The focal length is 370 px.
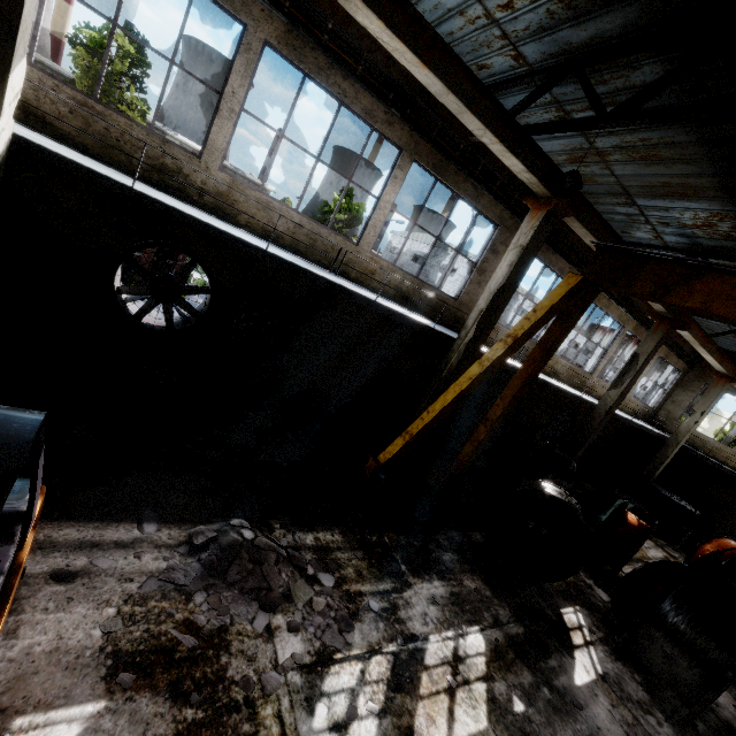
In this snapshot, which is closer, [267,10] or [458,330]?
[267,10]

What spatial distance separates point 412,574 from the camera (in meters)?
6.93

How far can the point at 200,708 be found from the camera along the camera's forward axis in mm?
3715

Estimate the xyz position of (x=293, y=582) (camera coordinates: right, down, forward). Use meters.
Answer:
(-1.09, 3.15, 5.41)

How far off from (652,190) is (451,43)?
20.3 feet

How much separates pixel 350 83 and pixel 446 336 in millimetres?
6153

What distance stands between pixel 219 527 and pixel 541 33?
1000 centimetres

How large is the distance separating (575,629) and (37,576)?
9387mm

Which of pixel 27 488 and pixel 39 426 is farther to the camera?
pixel 27 488

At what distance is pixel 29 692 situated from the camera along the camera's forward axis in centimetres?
326

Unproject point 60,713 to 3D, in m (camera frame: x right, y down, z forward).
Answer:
(-2.71, 3.04, 3.24)

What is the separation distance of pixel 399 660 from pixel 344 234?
25439 millimetres

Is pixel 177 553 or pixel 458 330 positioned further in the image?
pixel 458 330

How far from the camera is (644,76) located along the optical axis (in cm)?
636

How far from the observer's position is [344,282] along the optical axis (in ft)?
28.5

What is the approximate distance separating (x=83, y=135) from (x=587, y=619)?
47.0 feet

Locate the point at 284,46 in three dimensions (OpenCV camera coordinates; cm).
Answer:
(-169, -652, 746)

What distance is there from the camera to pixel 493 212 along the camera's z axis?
1129cm

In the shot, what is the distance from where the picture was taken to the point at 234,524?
5.70 m

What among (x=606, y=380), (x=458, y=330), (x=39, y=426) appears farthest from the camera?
(x=606, y=380)

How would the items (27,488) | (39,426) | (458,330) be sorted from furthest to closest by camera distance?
(458,330) > (27,488) > (39,426)

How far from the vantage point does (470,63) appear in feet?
26.7

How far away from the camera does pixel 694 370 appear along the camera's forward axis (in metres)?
21.7
